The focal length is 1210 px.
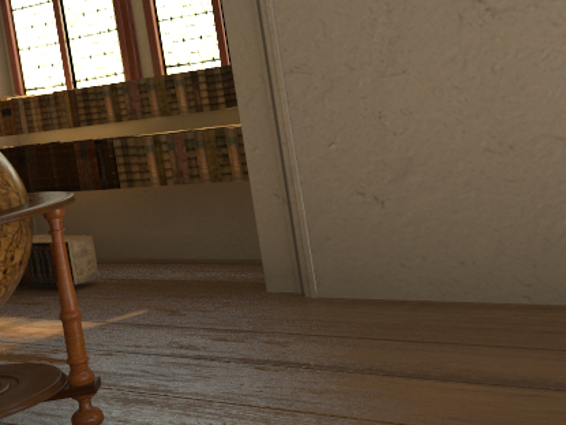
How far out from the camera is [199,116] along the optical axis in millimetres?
9138

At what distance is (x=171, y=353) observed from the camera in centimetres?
636

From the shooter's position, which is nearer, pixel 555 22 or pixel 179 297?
pixel 555 22

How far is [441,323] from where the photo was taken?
6033mm

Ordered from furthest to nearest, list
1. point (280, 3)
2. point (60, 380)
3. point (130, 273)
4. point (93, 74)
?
point (93, 74)
point (130, 273)
point (280, 3)
point (60, 380)

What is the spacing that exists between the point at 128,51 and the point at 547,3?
4542 millimetres

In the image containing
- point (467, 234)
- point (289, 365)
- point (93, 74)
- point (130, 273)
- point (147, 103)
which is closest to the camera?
point (289, 365)

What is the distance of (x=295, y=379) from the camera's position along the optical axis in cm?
543

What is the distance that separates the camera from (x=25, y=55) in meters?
10.6

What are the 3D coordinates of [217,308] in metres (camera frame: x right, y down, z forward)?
(-0.39, 0.57, 7.36)

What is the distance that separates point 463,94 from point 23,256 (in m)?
2.42

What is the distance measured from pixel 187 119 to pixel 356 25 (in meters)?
2.92

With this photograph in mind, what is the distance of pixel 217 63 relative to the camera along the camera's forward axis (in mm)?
8865

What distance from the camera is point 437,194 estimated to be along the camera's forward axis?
6416mm

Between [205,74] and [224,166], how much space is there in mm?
622

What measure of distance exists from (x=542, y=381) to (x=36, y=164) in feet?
18.8

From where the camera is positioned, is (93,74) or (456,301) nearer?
(456,301)

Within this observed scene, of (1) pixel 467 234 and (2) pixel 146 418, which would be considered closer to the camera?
(2) pixel 146 418

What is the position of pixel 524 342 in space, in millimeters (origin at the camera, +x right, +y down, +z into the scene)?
(1079, 578, 5410)

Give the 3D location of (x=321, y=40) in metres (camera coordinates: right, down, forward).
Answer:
(0.21, -0.97, 6.78)

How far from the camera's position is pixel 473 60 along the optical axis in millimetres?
6074

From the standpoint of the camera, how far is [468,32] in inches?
239

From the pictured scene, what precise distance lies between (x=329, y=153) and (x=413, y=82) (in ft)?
2.52
